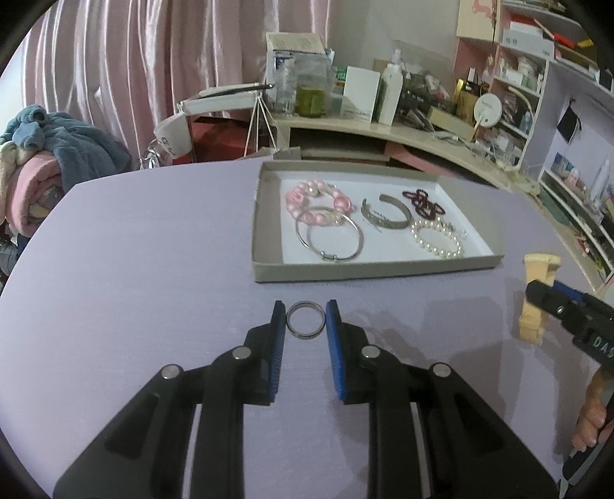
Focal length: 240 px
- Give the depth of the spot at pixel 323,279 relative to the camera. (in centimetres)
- about 20.8 centimetres
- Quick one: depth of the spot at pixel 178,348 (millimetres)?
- about 154 millimetres
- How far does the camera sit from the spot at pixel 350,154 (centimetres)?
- about 70.9 centimetres
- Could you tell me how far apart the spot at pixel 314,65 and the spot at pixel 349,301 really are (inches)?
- about 28.3 inches
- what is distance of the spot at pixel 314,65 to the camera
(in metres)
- about 0.566 metres
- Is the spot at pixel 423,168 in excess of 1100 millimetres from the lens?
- no
